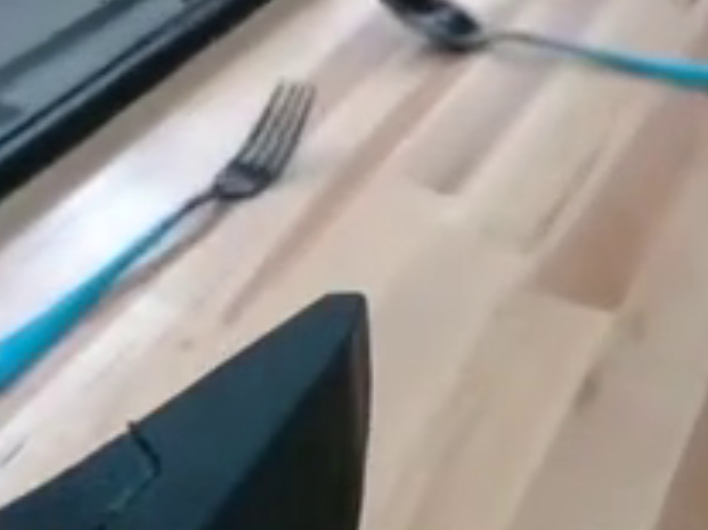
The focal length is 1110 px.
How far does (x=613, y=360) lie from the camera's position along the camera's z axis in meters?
0.415

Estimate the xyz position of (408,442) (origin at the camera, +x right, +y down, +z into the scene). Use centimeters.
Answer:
(2.0, 6.1, 39.4)

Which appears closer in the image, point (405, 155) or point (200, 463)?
point (200, 463)

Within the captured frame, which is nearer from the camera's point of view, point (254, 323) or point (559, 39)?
point (254, 323)

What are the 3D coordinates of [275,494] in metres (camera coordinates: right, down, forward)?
(-0.005, 0.015, 0.078)

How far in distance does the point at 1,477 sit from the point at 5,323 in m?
0.079

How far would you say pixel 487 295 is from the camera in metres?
0.450

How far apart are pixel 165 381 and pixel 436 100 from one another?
21.9 cm

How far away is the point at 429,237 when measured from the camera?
48.1 cm

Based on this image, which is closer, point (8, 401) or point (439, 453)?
point (439, 453)

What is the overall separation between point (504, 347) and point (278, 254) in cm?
10.9

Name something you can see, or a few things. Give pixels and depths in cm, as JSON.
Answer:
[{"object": "fork", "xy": [83, 302], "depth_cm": 46.0}]

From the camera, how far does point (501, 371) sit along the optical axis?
0.417m

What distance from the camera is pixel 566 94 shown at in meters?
0.565

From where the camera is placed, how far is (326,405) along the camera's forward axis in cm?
8.9

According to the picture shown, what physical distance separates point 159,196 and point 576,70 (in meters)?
0.229

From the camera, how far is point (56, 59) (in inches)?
98.95

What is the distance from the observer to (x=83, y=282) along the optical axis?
473mm
